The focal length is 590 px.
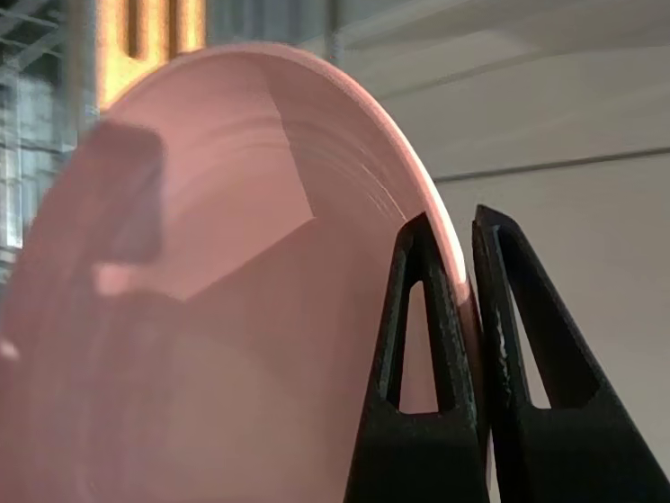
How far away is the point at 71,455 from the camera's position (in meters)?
0.20

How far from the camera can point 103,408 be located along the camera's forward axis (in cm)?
20.6

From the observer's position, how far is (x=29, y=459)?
0.667 feet

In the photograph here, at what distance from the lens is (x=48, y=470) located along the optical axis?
20.3 cm

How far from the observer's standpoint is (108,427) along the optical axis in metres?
0.20

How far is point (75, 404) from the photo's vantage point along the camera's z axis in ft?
0.68

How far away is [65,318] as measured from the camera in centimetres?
20.9

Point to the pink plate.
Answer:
[201,353]
